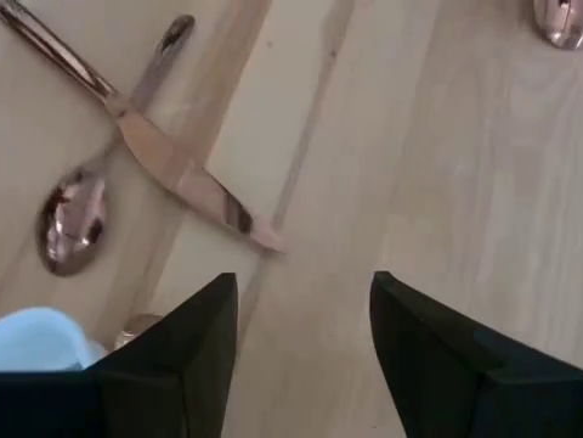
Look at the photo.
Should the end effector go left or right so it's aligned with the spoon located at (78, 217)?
Left.
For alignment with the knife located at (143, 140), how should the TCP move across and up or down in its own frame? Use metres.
Left by 0.072 meters, up by 0.023 meters.
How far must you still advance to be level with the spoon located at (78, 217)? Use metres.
Approx. 0.085 meters.
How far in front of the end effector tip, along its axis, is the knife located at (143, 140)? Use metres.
Approx. 0.113 meters.
